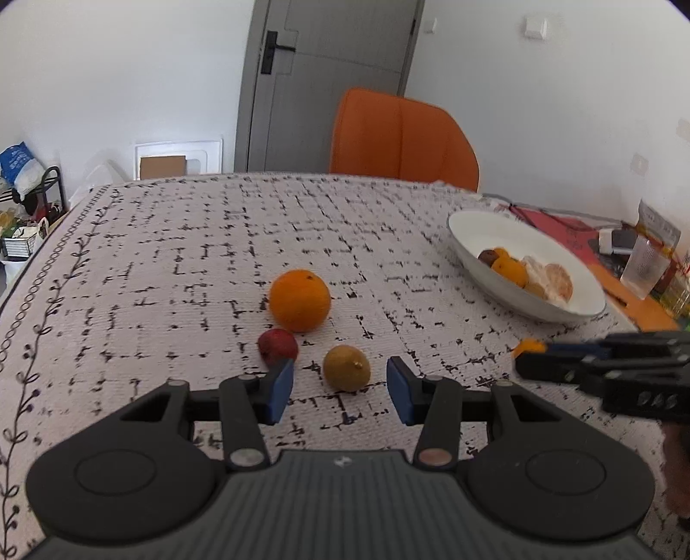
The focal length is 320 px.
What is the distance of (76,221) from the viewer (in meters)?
0.259

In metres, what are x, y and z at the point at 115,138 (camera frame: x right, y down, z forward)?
(-1.119, -0.742, 1.161)

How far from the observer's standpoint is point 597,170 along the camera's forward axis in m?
0.675

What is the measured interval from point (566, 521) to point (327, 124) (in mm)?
1752

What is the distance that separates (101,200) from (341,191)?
1.050 feet

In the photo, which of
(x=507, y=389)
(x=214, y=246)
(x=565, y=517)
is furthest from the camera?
(x=214, y=246)

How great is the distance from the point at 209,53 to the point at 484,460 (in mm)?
1680

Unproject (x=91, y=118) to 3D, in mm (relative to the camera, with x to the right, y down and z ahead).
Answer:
(-1231, -835, 1040)

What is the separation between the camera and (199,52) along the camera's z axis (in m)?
1.086

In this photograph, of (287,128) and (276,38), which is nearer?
(276,38)

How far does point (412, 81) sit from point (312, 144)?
0.659 meters

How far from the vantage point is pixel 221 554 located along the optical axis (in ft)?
0.110

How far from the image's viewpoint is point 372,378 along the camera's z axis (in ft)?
0.609

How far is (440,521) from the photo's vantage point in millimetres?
42

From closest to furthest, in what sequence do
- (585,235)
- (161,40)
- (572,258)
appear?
(572,258), (585,235), (161,40)

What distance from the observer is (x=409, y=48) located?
4.486ft

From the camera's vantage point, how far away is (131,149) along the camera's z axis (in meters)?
1.234

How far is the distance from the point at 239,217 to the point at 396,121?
627mm

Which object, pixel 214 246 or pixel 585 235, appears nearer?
pixel 214 246

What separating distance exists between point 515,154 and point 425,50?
849mm

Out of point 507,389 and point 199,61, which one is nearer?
point 507,389

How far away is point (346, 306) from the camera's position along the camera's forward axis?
23.5 cm

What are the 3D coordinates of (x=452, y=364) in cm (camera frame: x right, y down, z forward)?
(7.3, 5.1, 20.5)
